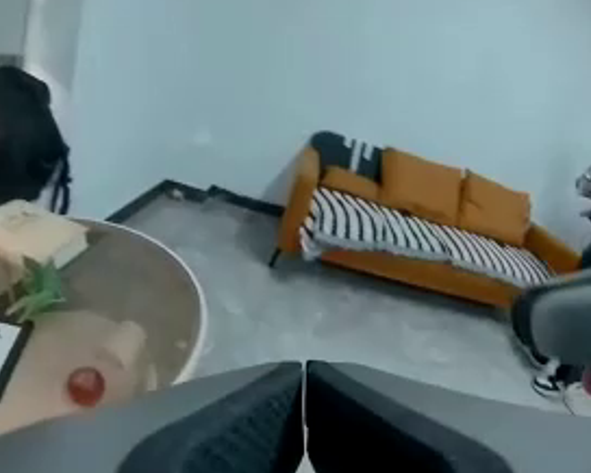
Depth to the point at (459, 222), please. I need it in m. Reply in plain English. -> 1.92 m, roughly.
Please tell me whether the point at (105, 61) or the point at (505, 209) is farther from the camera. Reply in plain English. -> The point at (505, 209), by depth.
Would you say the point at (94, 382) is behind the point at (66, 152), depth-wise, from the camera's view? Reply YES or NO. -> NO
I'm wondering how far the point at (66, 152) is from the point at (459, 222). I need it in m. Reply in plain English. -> Looks like 2.06 m.
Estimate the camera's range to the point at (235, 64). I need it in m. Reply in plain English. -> About 1.85 m.
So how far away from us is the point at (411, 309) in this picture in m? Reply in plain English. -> Estimated at 1.77 m.
